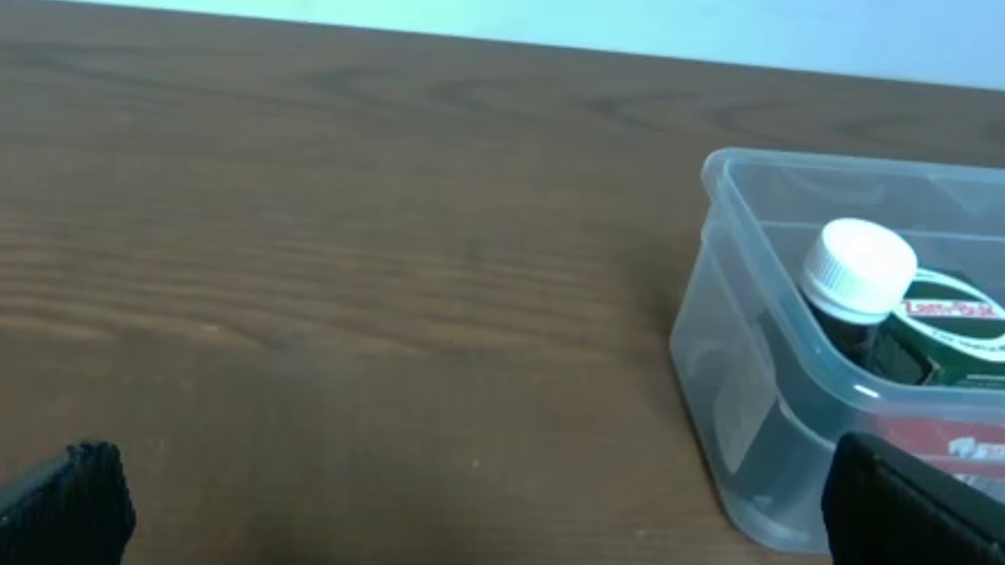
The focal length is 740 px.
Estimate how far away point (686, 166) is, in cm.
48.7
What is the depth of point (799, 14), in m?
0.609
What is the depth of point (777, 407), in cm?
23.9
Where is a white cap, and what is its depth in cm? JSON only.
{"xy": [858, 268], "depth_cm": 22.7}
